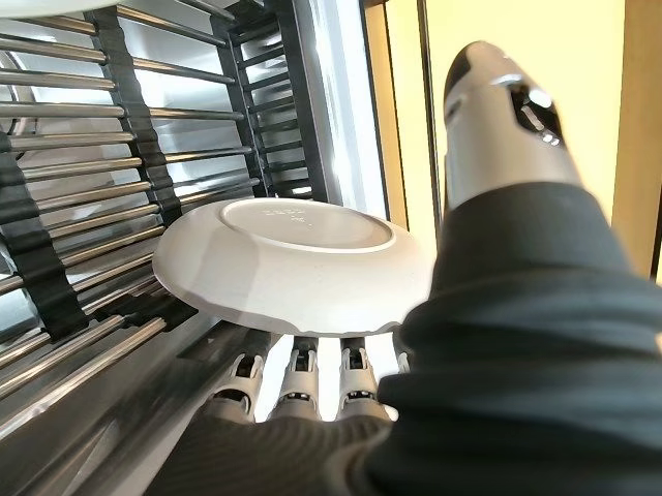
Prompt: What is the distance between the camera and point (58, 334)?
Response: about 16.5 centimetres

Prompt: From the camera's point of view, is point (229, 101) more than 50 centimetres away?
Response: no

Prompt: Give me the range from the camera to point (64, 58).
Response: about 18.3 centimetres

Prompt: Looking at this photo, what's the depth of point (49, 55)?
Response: about 17.7 centimetres

